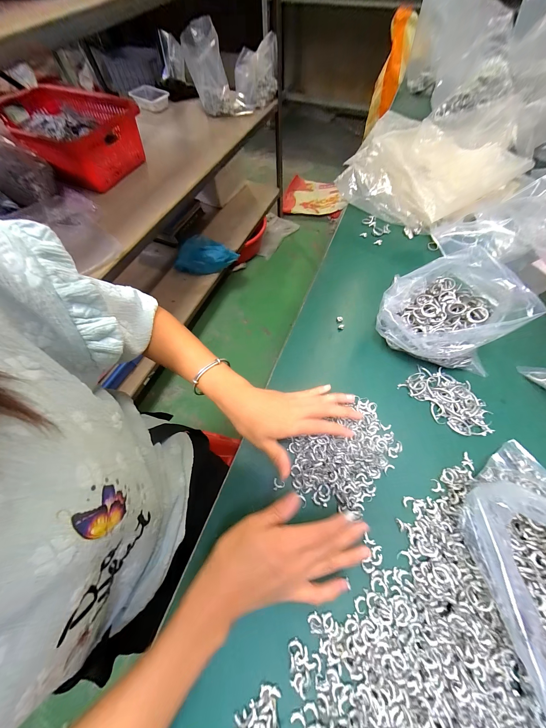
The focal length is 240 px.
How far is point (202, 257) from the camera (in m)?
1.05
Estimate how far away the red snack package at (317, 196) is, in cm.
157.2
